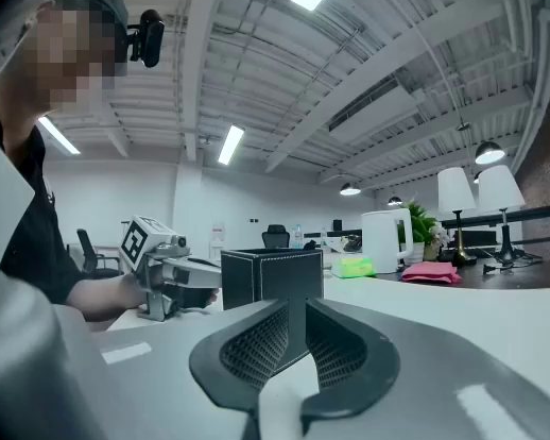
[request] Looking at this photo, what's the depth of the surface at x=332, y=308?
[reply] Depth: 3 in.
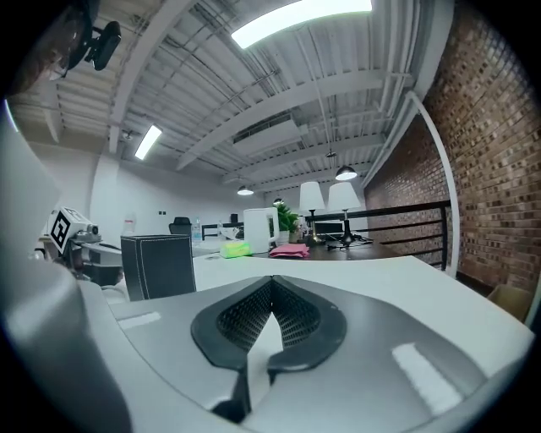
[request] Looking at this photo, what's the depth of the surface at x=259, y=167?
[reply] Depth: 155 in.
